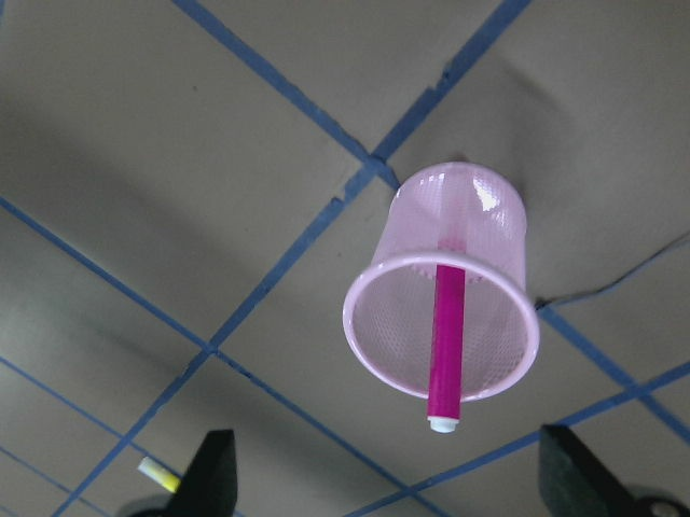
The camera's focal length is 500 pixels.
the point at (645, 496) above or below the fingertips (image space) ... below
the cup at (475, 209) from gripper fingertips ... 12.9 centimetres
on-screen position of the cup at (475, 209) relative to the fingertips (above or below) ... above
